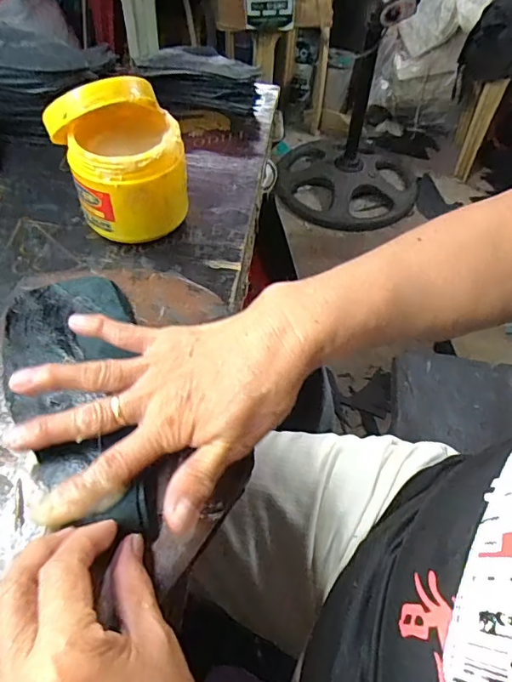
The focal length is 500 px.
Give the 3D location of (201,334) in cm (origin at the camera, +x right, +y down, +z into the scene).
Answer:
(-3.2, -0.4, 30.1)

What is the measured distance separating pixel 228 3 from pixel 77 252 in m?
1.314

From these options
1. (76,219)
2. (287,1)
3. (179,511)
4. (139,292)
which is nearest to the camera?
(179,511)

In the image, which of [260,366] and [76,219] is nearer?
[260,366]

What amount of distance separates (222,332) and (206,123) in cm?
38.1

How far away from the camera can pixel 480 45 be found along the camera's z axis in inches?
56.73

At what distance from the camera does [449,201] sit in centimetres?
166.3

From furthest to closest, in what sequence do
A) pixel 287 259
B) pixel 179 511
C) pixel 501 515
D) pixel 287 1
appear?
pixel 287 1
pixel 287 259
pixel 179 511
pixel 501 515

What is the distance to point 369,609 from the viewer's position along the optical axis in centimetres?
30.4

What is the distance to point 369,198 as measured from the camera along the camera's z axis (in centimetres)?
163.6

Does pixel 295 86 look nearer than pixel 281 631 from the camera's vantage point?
No

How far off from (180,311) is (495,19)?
1501mm

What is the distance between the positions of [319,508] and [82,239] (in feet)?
1.025

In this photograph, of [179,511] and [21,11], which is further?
[21,11]

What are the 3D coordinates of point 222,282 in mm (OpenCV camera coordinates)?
(-29, -50, 426)

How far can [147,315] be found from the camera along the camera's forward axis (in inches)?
14.93

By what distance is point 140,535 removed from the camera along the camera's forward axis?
27.1 cm

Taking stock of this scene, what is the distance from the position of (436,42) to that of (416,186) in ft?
1.540

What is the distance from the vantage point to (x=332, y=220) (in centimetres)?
158.9

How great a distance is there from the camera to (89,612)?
20.8 centimetres

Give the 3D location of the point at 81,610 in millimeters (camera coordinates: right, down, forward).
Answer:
(-72, 111, 207)

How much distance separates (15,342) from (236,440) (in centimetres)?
18.0

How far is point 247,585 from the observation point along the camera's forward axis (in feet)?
1.345
